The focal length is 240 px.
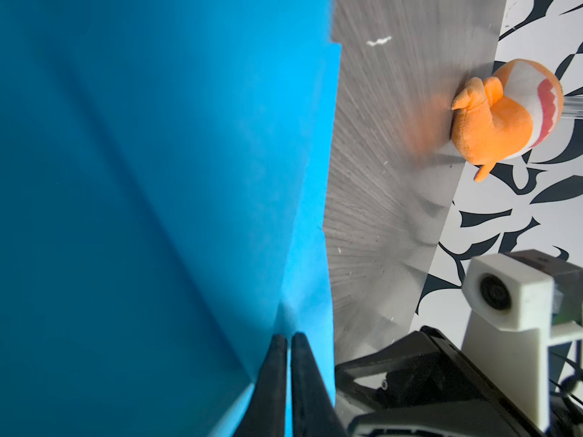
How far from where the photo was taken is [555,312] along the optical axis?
0.130 metres

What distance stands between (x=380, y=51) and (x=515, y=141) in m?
0.315

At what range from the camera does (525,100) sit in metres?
0.302

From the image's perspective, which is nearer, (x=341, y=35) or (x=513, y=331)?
(x=341, y=35)

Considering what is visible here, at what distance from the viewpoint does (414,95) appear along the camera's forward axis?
14.9 cm

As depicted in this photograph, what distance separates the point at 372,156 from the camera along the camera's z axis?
0.124m

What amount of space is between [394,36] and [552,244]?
0.764 m

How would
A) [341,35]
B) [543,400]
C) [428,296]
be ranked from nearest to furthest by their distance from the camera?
[341,35]
[543,400]
[428,296]

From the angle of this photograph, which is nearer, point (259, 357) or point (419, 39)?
point (259, 357)

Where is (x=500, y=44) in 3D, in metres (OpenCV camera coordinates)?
(0.434, -0.340, 0.505)

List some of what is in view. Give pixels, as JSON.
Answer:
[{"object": "paper plane", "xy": [118, 189]}]

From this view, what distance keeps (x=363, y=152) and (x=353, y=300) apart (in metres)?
0.099

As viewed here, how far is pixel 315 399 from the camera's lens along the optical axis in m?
0.065

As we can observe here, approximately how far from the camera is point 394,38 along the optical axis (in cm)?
10.5

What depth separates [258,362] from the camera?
0.090 metres

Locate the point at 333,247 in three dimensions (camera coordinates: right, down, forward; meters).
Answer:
(0.020, 0.013, 0.117)

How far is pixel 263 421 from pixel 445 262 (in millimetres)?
777

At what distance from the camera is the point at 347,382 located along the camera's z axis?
0.160 meters
